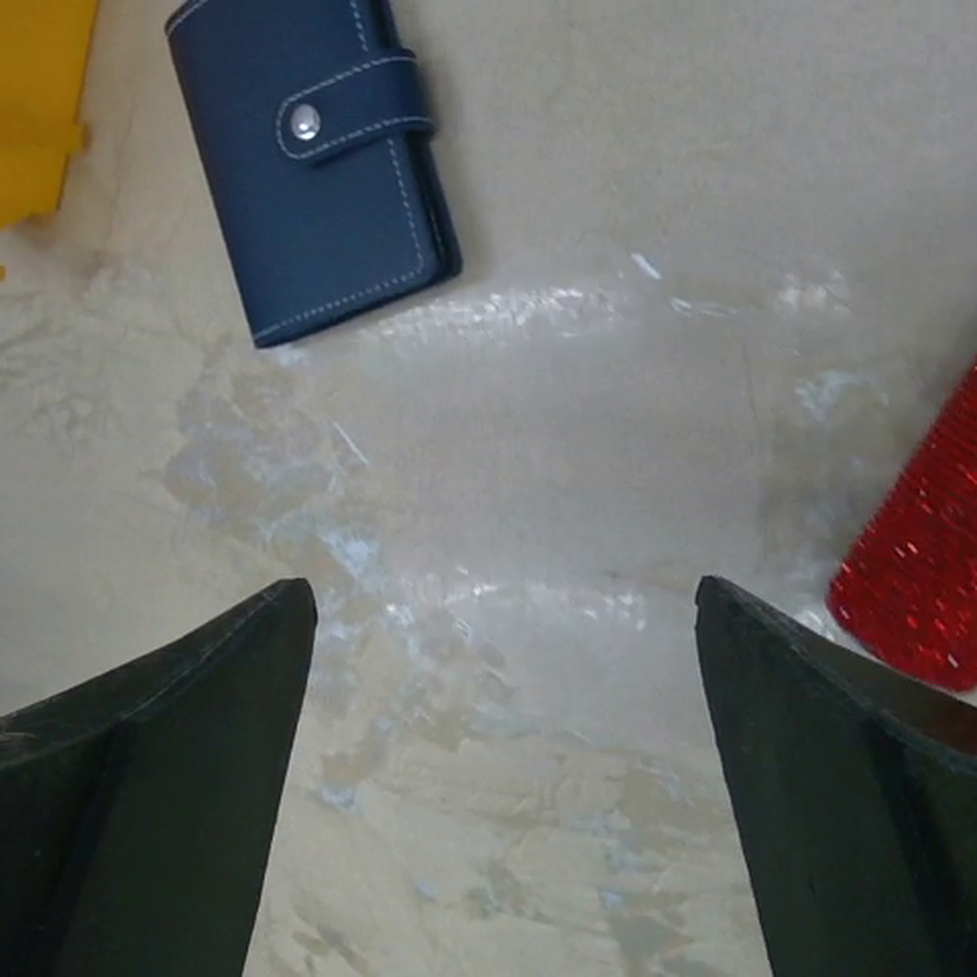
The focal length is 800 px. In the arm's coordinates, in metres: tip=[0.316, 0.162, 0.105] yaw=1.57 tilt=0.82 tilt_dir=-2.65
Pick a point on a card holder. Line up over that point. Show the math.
Card holder: at (304, 92)
Spot straight below the gripper: (649, 514)
Gap right in the image ~ -0.095 m
Gap up in the image ~ 0.118 m
Image right, in the arm's axes = (cos(yaw), sin(yaw)) = (cos(1.57), sin(1.57)) = (0.001, 1.000)
Image up, in the arm's axes = (-sin(yaw), cos(yaw)) = (-1.000, 0.001)
Move = gap right * image right + gap up * image up = -0.095 * (0.001, 1.000) + 0.118 * (-1.000, 0.001) = (-0.118, -0.095) m
Goal = tip + move = (0.316, 0.162) + (-0.118, -0.095) = (0.198, 0.067) m
Length of the move = sqrt((-0.118)**2 + (-0.095)**2) = 0.151 m
Lined up already (within 0.02 m)? 0.151 >= 0.02, so no
